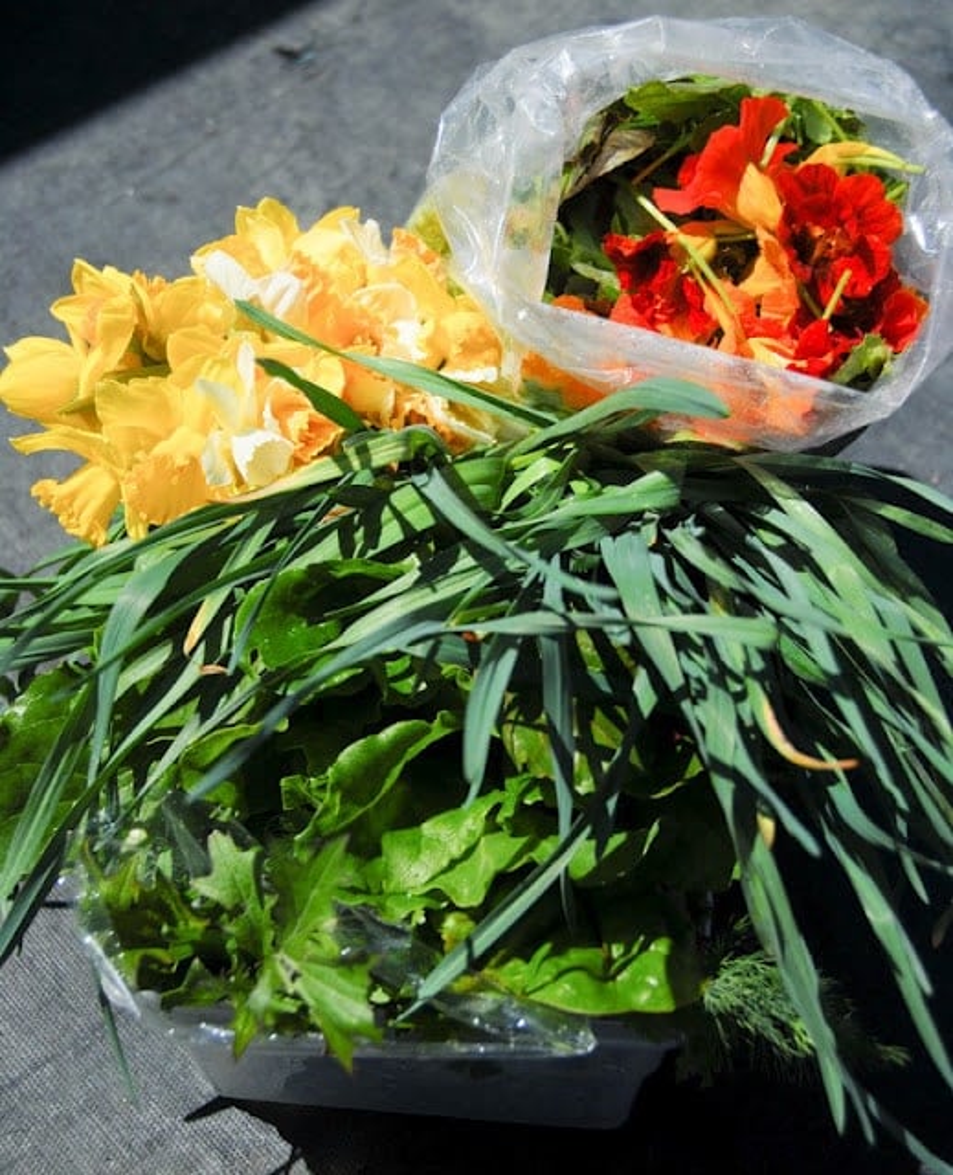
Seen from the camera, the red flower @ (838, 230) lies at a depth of 78.9 cm.
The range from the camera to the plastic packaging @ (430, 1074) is 84.6 cm.
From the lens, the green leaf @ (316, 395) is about 79.1 cm away.
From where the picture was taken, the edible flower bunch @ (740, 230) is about 81.1 cm away.
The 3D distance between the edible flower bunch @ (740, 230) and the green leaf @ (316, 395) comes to 18.5 cm.
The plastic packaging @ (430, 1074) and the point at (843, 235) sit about 38.7 cm from each other.
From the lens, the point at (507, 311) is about 82.7 cm away.
